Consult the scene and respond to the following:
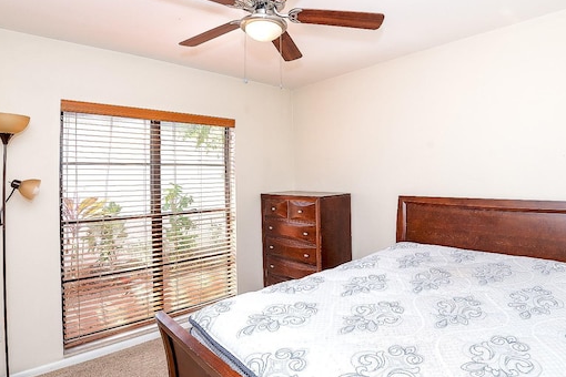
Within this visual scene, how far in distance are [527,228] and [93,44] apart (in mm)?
3555

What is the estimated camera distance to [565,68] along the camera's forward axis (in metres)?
2.26

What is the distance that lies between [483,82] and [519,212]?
103cm

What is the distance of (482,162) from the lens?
2689mm

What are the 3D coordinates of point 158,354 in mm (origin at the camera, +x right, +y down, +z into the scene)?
(-1009, 1338, 2895)

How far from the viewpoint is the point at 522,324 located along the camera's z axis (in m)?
1.39

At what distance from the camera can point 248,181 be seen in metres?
3.83

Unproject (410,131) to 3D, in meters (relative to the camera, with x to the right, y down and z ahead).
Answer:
(1.16, -0.52, 3.11)

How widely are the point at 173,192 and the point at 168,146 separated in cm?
44

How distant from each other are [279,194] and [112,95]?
179cm

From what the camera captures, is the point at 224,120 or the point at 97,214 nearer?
the point at 97,214

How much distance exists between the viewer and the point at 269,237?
3793 millimetres

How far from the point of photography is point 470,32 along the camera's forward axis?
260 cm

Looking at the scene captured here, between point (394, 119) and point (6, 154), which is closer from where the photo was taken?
point (6, 154)

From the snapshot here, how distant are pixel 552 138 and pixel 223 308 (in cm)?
243

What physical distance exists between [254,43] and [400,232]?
2046mm

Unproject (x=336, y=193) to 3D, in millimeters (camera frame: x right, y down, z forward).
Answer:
(570, 47, 3650)

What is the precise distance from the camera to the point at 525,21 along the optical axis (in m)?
2.40

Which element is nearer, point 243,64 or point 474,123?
point 474,123

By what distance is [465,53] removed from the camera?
2723mm

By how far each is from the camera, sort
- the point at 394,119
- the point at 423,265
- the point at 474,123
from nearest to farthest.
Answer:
the point at 423,265, the point at 474,123, the point at 394,119

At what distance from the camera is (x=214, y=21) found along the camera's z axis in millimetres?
2334

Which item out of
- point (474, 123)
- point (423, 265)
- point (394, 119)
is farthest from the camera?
point (394, 119)
